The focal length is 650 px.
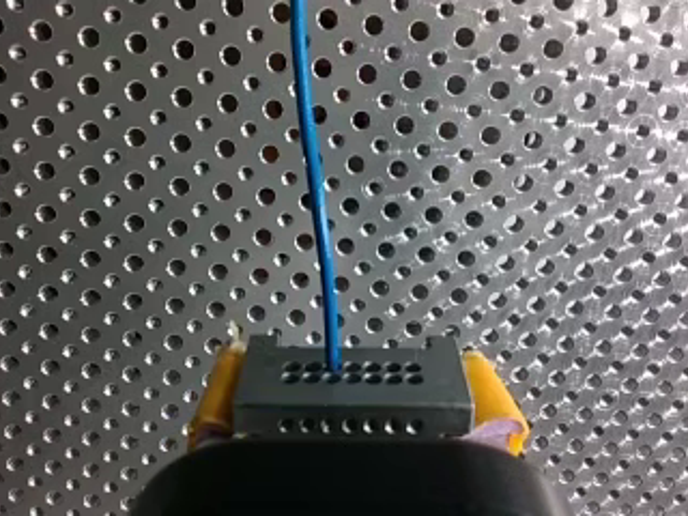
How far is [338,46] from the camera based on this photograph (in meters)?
0.287

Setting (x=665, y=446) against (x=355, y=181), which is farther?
(x=665, y=446)

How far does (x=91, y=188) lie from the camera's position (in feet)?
0.988

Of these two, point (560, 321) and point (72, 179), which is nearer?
point (72, 179)

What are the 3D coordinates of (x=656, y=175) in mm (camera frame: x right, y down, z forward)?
(149, -39, 311)

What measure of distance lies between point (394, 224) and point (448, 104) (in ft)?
0.199

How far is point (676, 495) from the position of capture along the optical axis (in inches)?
14.59

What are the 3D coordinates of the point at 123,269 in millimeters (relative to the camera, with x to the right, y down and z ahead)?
(-107, 6, 314)

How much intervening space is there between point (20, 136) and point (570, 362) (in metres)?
0.290

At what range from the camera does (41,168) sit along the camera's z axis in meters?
0.301

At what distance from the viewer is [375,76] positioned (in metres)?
0.295

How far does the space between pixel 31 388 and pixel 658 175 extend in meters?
0.329

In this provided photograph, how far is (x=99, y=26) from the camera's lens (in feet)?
0.918

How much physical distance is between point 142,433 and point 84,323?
68 mm

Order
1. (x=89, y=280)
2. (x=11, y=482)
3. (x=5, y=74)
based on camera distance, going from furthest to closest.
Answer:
1. (x=11, y=482)
2. (x=89, y=280)
3. (x=5, y=74)

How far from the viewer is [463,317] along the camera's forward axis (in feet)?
1.082

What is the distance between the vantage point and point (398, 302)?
32.6cm
